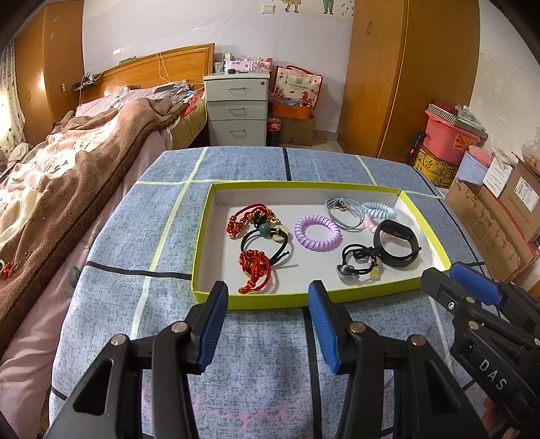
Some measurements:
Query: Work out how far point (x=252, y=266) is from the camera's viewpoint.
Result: About 19.1 centimeters
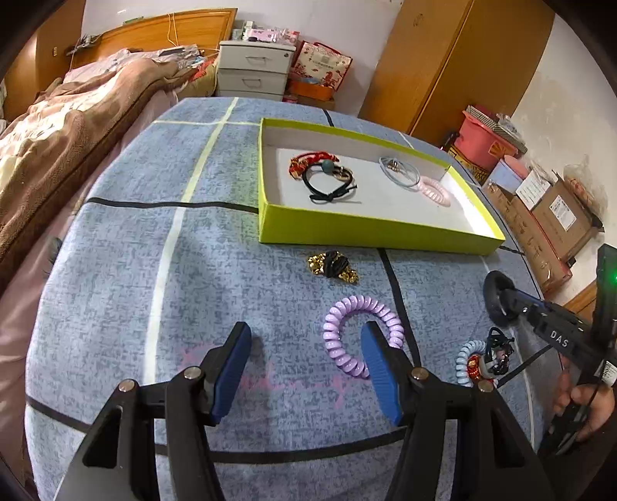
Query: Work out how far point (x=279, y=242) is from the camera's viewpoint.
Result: About 15.9 centimeters
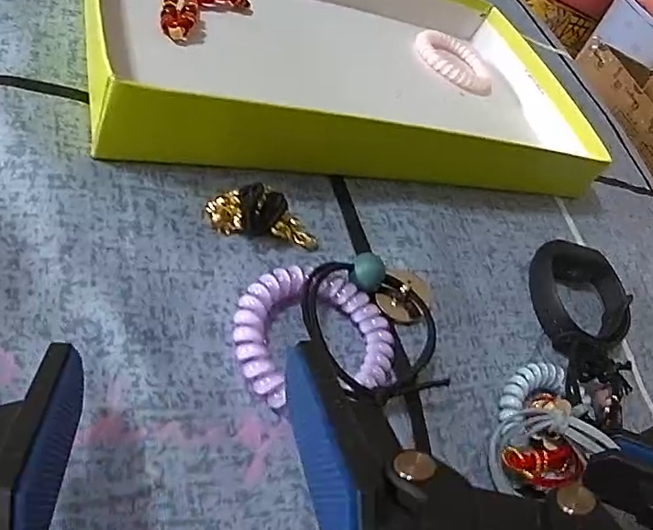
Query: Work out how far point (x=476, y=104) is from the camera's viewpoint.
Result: About 31.7 centimeters
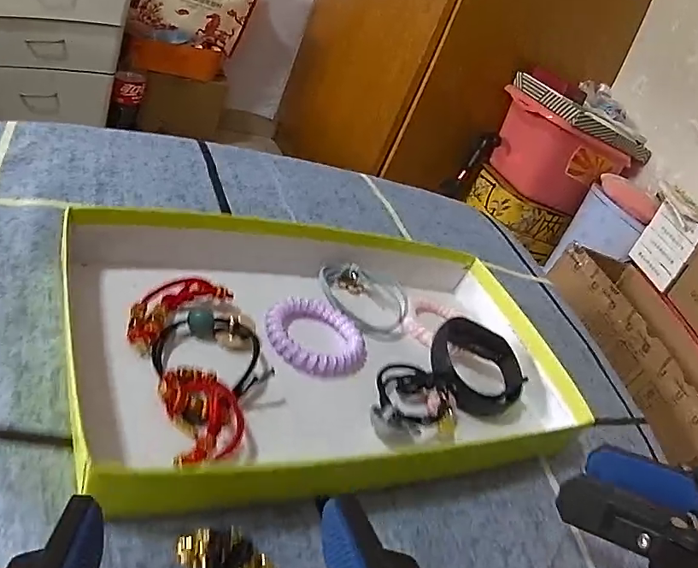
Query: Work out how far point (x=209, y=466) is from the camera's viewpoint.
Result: About 15.0 centimeters
